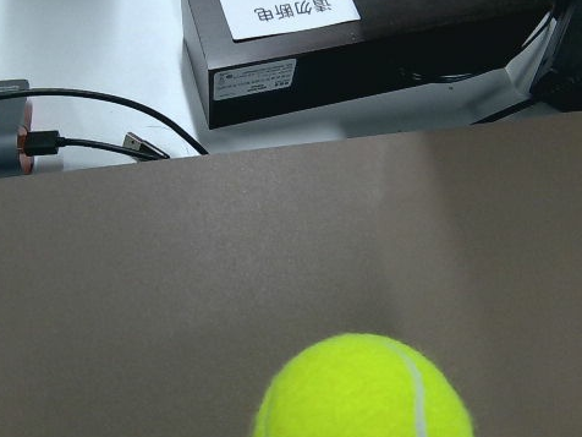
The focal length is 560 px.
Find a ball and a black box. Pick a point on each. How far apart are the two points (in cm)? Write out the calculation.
Ball: pixel (364, 398), depth: about 16.4 cm
Black box: pixel (364, 28), depth: about 34.4 cm
Difference across the image: about 15.2 cm
Depth difference = 34.4 - 16.4 = 18.0 cm
Total distance = sqrt(difference across the image^2 + depth difference^2) = sqrt(15.2^2 + 18.0^2) = 23.6 cm
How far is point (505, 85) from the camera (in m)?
0.412
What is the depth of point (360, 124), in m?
0.391
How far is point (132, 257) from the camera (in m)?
0.233
